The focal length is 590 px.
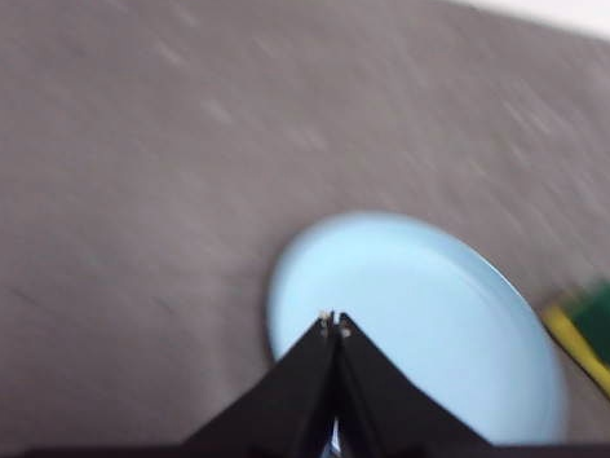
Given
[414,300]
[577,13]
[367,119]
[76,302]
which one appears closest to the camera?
[76,302]

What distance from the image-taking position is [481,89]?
2.179ft

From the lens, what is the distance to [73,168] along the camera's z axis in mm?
393

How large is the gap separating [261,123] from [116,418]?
269mm

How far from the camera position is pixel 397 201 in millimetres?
487

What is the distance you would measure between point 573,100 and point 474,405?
0.51 m

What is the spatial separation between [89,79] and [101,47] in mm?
44

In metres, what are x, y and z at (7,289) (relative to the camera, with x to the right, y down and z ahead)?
(-0.159, 0.032, 0.326)

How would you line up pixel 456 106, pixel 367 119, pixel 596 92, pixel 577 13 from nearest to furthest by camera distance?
1. pixel 367 119
2. pixel 456 106
3. pixel 596 92
4. pixel 577 13

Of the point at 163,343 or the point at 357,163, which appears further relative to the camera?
the point at 357,163

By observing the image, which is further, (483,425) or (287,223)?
(287,223)

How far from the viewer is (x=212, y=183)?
0.43 m

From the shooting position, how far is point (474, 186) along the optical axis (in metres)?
0.54

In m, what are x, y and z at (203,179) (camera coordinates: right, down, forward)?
(-0.073, -0.036, 0.427)

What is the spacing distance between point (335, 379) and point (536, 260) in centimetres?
43.3

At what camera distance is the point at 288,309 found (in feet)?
1.20

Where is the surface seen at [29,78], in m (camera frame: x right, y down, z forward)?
(-0.198, -0.109, 0.433)

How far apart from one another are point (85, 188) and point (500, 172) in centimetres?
38.1

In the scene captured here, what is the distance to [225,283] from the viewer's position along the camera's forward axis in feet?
1.23

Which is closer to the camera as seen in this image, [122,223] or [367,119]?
[122,223]

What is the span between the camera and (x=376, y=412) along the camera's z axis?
87 mm

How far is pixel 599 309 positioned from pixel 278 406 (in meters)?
0.42

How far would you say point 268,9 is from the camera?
614 millimetres
